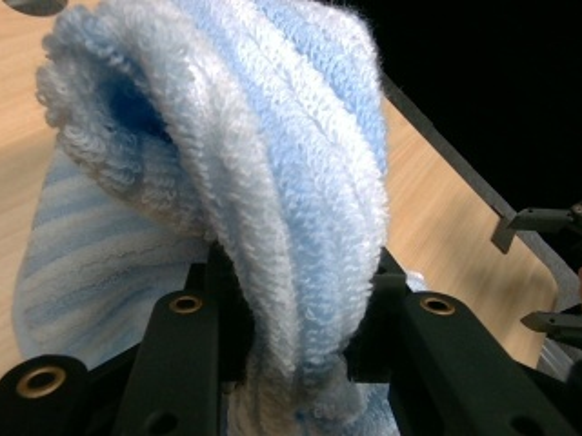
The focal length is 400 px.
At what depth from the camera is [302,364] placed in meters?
0.075

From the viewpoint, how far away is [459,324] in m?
0.071

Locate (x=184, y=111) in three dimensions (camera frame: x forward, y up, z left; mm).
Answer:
(64, 18, 18)

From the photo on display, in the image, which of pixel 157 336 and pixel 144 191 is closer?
pixel 157 336

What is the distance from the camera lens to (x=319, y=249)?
70 millimetres

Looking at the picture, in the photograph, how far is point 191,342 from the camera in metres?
0.062

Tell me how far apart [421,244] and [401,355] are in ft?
1.045

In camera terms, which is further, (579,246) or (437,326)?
(579,246)

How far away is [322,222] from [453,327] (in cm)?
2.8

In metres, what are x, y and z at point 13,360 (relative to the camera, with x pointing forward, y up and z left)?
(0.195, -0.076, 0.147)

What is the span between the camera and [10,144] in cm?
24.1

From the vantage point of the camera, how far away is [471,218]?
0.429 m

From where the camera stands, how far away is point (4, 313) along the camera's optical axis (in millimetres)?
202

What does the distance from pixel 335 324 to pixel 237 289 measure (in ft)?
0.065

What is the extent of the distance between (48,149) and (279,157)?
249mm

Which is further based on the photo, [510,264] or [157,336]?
[510,264]

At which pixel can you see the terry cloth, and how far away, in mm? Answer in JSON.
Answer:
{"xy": [275, 182], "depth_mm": 66}

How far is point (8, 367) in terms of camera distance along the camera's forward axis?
0.193 m
